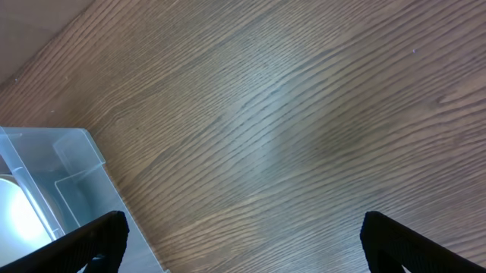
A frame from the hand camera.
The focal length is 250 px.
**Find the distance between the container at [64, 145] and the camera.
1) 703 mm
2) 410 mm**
2

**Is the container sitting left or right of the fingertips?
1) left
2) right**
1

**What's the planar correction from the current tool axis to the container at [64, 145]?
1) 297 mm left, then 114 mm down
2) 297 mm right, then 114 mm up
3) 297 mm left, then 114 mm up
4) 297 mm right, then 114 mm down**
1

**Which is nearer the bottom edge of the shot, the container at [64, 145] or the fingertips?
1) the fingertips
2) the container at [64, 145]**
1

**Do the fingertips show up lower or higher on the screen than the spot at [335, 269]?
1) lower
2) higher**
2

